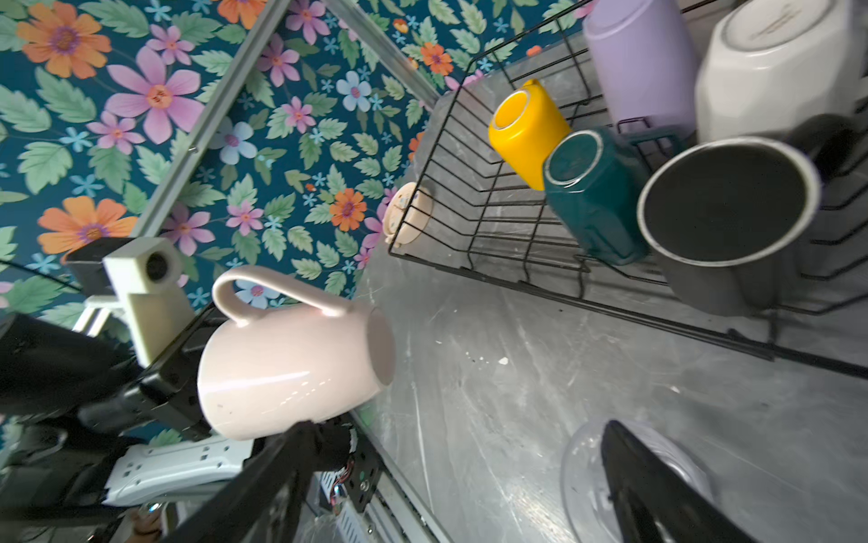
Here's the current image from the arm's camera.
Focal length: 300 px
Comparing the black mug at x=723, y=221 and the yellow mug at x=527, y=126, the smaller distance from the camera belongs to the black mug.
